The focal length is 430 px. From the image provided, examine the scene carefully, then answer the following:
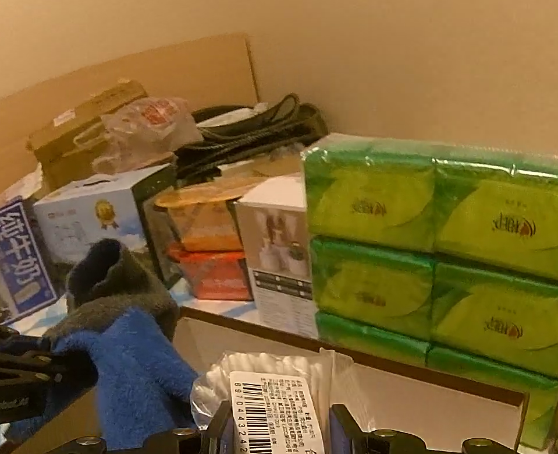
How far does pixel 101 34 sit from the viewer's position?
4.762 ft

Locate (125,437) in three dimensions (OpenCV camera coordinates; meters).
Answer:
(-0.074, 0.097, 0.180)

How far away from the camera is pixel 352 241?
40.2 cm

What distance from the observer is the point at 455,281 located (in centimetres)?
33.9

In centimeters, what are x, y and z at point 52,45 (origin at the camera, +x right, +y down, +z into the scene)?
(-82.9, -71.6, 137.3)

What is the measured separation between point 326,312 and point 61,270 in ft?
2.011

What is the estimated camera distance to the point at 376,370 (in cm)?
31.6

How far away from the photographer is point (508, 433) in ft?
0.783

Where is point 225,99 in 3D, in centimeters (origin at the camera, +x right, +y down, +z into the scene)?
(-21.3, -51.9, 171.0)

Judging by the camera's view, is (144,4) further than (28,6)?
Yes

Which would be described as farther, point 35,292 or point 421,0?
point 421,0

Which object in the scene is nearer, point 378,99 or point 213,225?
point 213,225

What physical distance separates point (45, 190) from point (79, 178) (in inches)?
12.77

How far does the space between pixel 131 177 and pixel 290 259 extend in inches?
14.98

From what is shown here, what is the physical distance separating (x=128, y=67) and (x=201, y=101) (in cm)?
32.4

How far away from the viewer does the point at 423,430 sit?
30.2 centimetres

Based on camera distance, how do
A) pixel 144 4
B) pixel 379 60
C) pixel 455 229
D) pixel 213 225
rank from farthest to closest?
pixel 144 4 → pixel 379 60 → pixel 213 225 → pixel 455 229

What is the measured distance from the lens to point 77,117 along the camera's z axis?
4.241 feet

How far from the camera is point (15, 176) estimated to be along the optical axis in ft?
4.416

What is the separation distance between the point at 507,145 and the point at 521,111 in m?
0.091

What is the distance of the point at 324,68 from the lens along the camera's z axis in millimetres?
1327

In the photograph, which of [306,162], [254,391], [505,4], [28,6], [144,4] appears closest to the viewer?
[254,391]

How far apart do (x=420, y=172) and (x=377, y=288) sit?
0.388ft
